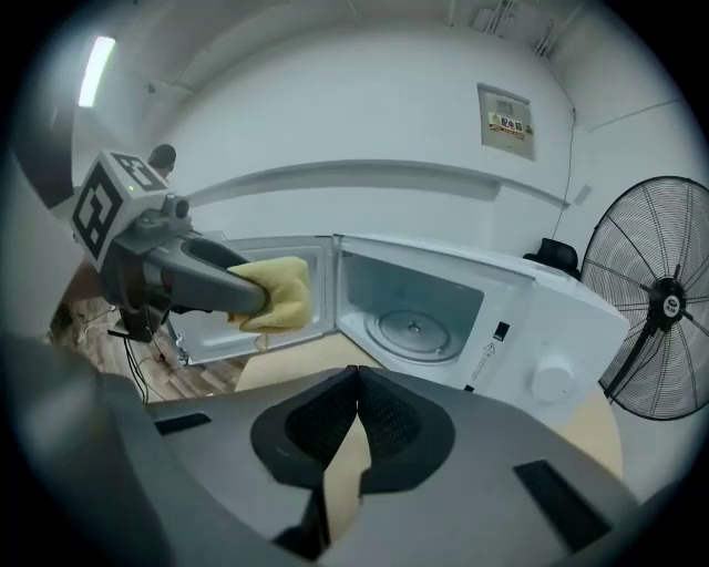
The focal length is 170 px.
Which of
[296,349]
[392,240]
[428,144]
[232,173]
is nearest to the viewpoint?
[392,240]

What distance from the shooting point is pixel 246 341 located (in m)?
0.330

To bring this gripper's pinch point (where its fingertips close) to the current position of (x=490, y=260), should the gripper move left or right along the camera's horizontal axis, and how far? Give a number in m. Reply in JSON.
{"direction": "right", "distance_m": 0.151}

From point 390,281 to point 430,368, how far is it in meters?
0.306

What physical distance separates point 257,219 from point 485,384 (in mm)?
1867

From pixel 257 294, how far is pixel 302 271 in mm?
45

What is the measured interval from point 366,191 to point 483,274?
120.7 cm

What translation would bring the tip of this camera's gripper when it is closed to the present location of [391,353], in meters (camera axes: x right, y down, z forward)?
(0.077, 0.091, 0.214)

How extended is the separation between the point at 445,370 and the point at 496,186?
53.69 inches

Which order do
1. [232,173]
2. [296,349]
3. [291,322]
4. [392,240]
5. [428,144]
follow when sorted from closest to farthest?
1. [291,322]
2. [392,240]
3. [296,349]
4. [428,144]
5. [232,173]

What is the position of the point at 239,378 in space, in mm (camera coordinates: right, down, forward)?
(-244, 199, 279)

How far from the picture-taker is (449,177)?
38.85 inches

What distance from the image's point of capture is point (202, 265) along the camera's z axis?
106 millimetres

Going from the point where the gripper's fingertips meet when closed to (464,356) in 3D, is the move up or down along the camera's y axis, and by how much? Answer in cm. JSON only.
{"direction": "down", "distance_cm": 4.2}

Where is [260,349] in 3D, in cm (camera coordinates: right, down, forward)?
(-23.2, 16.0, 35.5)

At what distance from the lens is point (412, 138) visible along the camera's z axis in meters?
0.847

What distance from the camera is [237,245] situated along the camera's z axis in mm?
248

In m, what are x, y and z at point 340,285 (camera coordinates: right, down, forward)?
(-0.038, 0.005, 0.389)

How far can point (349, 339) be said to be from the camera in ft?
1.405

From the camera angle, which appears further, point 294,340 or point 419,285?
point 419,285

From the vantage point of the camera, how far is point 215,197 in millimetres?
1453

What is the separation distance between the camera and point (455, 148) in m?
0.804

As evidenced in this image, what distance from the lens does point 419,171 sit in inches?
40.14

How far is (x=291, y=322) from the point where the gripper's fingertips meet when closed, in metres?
0.064

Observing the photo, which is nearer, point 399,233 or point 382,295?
point 382,295

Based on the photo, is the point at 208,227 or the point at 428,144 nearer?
the point at 428,144

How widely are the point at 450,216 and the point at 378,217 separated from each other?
1.759ft
